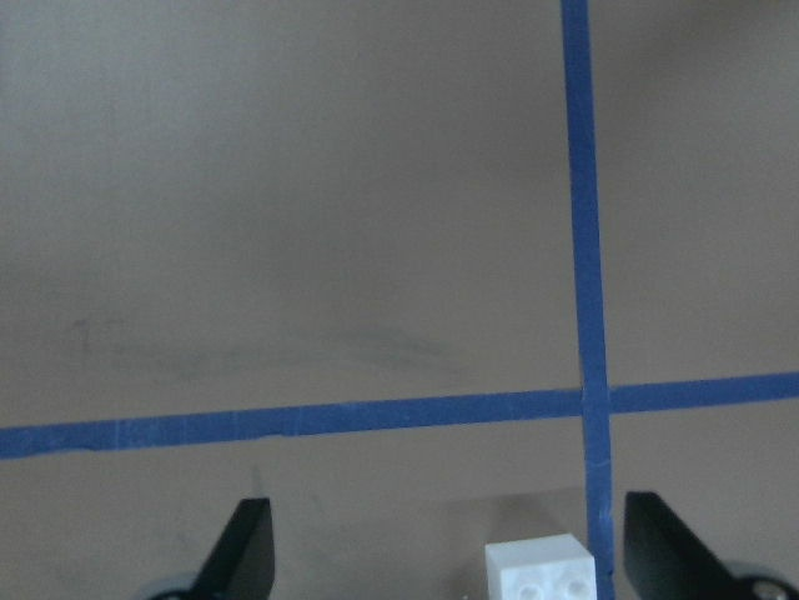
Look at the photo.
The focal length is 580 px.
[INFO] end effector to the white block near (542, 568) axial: 2.2 centimetres
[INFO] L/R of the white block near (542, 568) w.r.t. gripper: Right
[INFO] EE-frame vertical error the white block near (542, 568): Down: 3.0 centimetres
